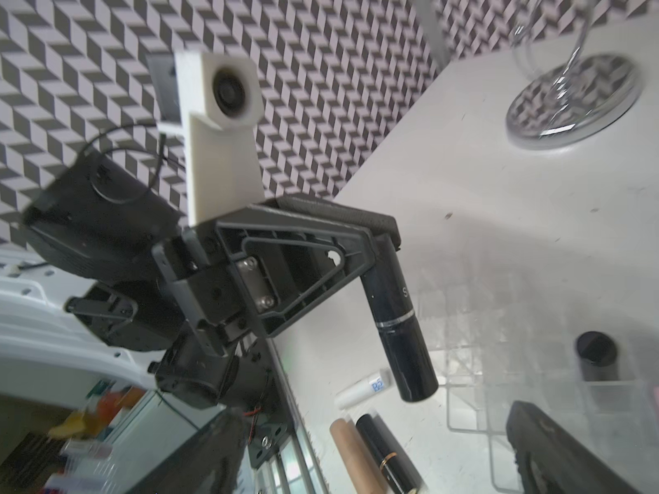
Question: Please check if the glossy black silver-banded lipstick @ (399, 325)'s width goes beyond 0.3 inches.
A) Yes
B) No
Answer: A)

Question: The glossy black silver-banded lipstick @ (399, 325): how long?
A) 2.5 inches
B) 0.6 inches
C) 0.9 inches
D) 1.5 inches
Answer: A)

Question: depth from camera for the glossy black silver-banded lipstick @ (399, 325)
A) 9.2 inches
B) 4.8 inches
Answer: B)

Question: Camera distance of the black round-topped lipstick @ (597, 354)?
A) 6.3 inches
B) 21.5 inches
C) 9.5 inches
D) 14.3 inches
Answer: A)

